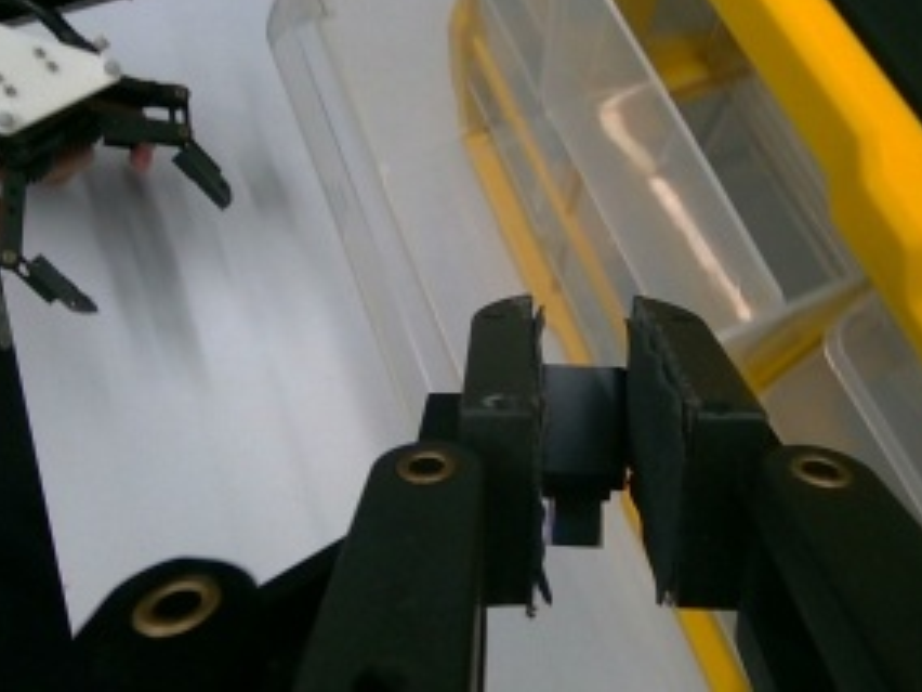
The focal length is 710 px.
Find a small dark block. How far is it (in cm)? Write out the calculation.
Location: (573, 440)
Edge pixels: (585, 368), (585, 544)
Size in the image = 544 - 368 = 176 px
True size ≈ 2.7 cm
Distance = focal length * true size / size in the image = 710 * 2.7 / 176 = 10.9 cm
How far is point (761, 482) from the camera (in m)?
0.070
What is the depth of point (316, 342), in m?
0.445
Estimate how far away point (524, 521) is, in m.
0.077
